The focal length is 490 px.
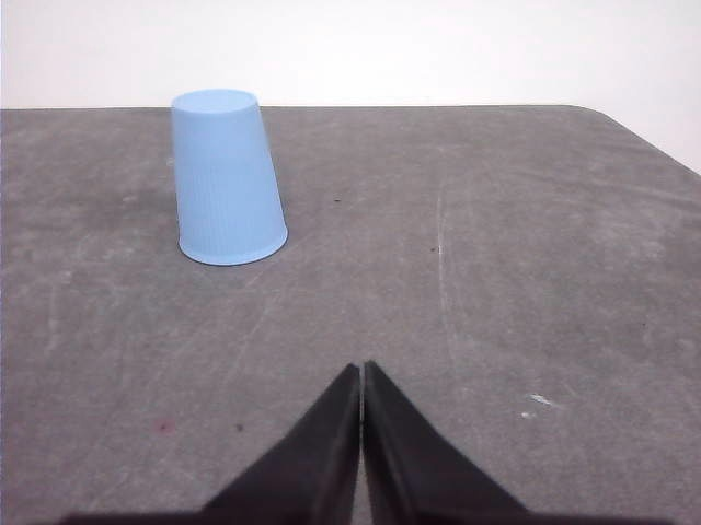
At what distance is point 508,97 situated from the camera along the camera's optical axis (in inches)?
27.52

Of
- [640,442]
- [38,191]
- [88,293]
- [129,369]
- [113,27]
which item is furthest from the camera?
[113,27]

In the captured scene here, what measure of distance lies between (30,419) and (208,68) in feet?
1.737

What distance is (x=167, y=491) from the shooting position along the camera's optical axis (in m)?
0.216

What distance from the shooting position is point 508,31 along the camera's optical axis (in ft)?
2.146

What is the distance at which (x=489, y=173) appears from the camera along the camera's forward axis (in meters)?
0.506

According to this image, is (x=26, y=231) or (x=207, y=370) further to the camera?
(x=26, y=231)

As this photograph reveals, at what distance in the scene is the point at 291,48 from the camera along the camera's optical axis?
2.136 ft

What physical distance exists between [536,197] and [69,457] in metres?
0.405

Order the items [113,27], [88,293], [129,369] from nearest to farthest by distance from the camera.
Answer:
[129,369], [88,293], [113,27]

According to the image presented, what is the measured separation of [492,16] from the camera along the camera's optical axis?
2.110 feet

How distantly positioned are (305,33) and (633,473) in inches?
23.75

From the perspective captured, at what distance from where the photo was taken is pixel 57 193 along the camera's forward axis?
453 millimetres

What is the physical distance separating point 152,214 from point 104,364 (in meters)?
0.178

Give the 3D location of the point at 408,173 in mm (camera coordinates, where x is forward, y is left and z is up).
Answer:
(503, -49, 89)

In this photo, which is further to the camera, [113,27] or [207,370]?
[113,27]

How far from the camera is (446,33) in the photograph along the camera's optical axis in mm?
651

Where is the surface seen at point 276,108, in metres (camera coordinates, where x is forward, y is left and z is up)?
(0.672, 0.113, 0.207)

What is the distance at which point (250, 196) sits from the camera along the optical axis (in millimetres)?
347

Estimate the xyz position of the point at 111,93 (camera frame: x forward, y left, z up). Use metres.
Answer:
(0.661, 0.330, 0.223)

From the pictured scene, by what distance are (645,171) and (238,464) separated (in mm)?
493

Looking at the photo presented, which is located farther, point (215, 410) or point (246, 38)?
point (246, 38)
